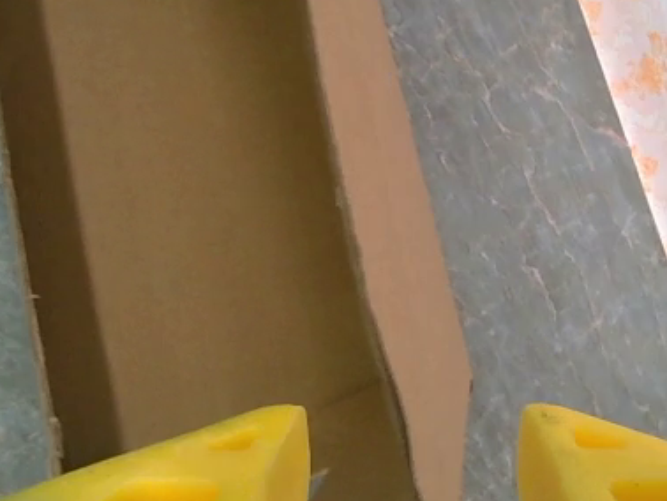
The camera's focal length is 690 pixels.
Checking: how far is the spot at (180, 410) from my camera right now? approximately 29.8 centimetres
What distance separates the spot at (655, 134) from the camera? approximately 52.8 centimetres
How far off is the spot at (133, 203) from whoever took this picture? approximately 30.6 centimetres
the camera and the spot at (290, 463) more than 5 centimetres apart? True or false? true
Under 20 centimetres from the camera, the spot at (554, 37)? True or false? false
